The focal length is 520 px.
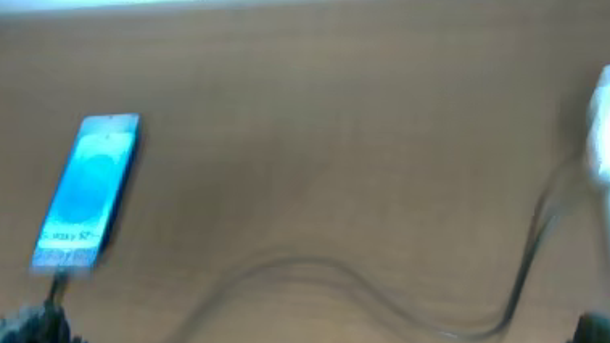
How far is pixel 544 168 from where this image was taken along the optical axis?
18.50 inches

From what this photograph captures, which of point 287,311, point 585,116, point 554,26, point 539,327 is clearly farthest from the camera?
point 554,26

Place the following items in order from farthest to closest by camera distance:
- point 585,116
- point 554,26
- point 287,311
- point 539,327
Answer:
point 554,26 > point 585,116 > point 287,311 > point 539,327

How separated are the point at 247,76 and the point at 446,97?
0.762 ft

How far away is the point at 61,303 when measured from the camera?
1.651 ft

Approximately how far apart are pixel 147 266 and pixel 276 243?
126mm

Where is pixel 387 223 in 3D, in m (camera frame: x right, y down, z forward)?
(0.075, 0.046, 0.476)

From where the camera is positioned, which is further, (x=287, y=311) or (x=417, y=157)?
(x=417, y=157)

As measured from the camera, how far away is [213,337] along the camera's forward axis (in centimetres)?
45.3

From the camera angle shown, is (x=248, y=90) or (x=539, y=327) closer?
(x=539, y=327)

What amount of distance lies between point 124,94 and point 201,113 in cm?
11.7

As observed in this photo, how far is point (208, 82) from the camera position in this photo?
2.048 feet

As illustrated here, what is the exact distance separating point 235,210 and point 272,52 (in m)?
0.215

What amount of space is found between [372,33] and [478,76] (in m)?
0.139

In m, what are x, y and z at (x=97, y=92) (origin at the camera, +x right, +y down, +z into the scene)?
(-0.259, -0.099, 0.658)

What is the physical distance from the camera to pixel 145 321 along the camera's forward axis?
47.5cm

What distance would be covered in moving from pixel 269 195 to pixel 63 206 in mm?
220

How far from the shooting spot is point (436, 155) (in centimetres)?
50.2

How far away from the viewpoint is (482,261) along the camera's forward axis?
0.437 metres

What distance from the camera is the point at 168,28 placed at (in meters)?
0.697

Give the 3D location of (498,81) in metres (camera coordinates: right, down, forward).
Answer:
(0.202, -0.094, 0.534)

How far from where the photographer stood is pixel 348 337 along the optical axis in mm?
429

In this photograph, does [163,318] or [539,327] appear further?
[163,318]
